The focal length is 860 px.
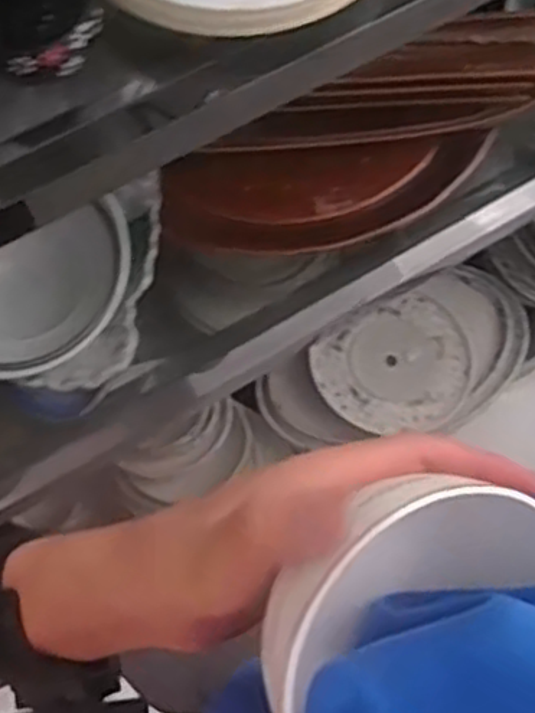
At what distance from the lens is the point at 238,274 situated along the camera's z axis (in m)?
0.95

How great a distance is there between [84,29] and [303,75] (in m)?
0.19

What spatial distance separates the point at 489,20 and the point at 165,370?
50.3 cm

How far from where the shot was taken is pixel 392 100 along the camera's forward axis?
90.7 centimetres

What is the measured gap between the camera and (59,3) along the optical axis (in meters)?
0.59

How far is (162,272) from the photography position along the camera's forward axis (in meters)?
0.92

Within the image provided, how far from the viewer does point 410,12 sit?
2.344 feet

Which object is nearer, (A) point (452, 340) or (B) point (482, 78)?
(B) point (482, 78)

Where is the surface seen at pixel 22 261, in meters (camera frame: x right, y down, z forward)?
(-0.242, -0.095, 0.832)

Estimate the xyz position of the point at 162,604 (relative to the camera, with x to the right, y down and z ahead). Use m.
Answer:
(-0.034, 0.079, 0.281)

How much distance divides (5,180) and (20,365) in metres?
0.22

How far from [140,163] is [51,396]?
308 mm

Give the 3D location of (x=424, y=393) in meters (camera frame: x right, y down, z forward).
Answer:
(0.228, 0.052, 1.280)

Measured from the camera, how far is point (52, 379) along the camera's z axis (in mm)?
852

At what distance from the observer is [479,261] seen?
1385mm

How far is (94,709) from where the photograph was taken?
34.7cm

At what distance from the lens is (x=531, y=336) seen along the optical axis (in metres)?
1.40

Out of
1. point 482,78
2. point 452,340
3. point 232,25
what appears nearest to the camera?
point 232,25

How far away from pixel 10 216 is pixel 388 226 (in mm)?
484

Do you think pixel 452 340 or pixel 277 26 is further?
pixel 452 340

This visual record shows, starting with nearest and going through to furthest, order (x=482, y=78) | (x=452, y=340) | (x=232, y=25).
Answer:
(x=232, y=25) → (x=482, y=78) → (x=452, y=340)

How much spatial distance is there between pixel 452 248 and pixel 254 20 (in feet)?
1.69
